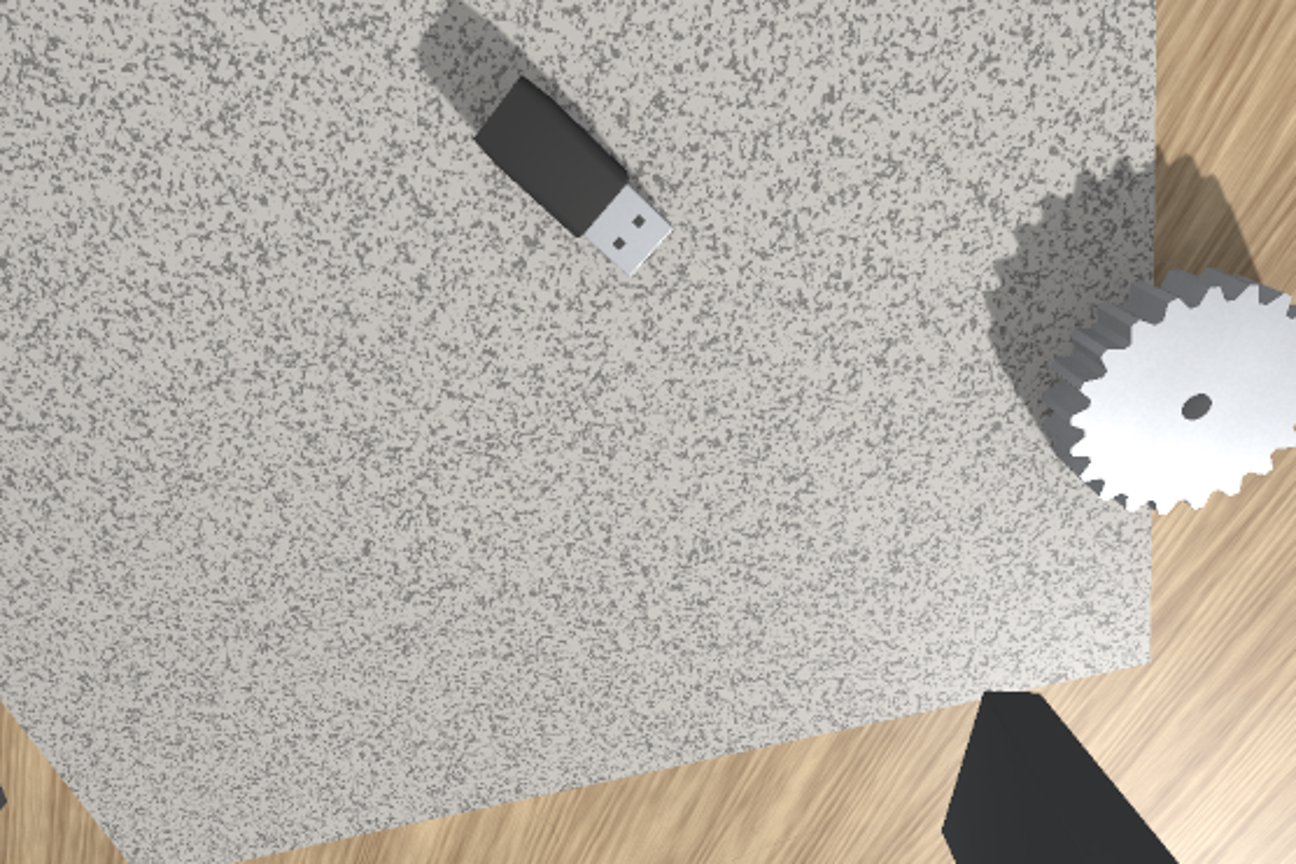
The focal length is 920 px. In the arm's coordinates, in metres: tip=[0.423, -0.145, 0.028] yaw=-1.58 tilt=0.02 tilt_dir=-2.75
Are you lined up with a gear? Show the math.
Gear: pixel (1180, 390)
Spot straight below the gripper: (522, 379)
Gap right in the picture ≈ 0.127 m
Gap up in the picture ≈ 0.006 m
Picture right, in the arm's axes = (cos(yaw), sin(yaw)) = (cos(-1.58), sin(-1.58)) = (-0.009, -1.000)
Picture up, in the arm's axes = (-sin(yaw), cos(yaw)) = (1.000, -0.009)
Move = gap right × picture right + gap up × picture up = 0.127 × (-0.009, -1.000) + 0.006 × (1.000, -0.009) = (0.005, -0.127) m
Target = tip + move = (0.423, -0.145) + (0.005, -0.127) = (0.428, -0.272) m
Distance to move = √(0.005² + (-0.127)²) = 0.127 m
Lined up (within 0.02 m)? 0.127 ≥ 0.02, so no
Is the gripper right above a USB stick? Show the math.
USB stick: pixel (572, 175)
Spot straight below the gripper: (522, 379)
Gap right in the picture ≈ 0.010 m
Gap up in the picture ≈ 0.042 m
Picture right, in the arm's axes = (cos(yaw), sin(yaw)) = (cos(-1.58), sin(-1.58)) = (-0.009, -1.000)
Picture up, in the arm's axes = (-sin(yaw), cos(yaw)) = (1.000, -0.009)
Move = gap right × picture right + gap up × picture up = 0.010 × (-0.009, -1.000) + 0.042 × (1.000, -0.009) = (0.042, -0.010) m
Target = tip + move = (0.423, -0.145) + (0.042, -0.010) = (0.465, -0.155) m
Distance to move = √(0.042² + (-0.010)²) = 0.043 m
Lined up (within 0.02 m)? 0.043 ≥ 0.02, so no
